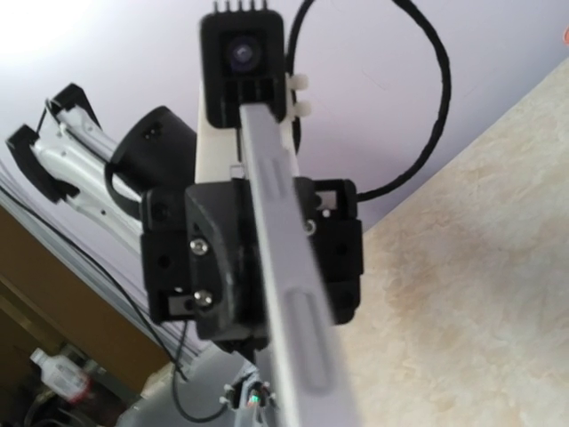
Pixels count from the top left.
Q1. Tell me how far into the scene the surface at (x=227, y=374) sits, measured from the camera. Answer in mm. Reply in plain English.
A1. Measured from the camera, the surface at (x=227, y=374) is 679 millimetres away.

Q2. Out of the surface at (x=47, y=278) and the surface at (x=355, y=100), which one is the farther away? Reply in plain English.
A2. Of the surface at (x=47, y=278) and the surface at (x=355, y=100), the one sitting further away is the surface at (x=47, y=278).

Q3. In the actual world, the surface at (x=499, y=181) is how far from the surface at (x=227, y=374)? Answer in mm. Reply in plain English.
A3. The distance of the surface at (x=499, y=181) from the surface at (x=227, y=374) is about 479 millimetres.

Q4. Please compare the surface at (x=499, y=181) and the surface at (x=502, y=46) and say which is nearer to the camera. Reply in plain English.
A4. The nearer to the camera, of the surface at (x=499, y=181) and the surface at (x=502, y=46), is the surface at (x=499, y=181).

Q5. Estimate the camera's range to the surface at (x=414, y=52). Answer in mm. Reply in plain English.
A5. From the viewpoint of this photo, the surface at (x=414, y=52) is 642 millimetres away.

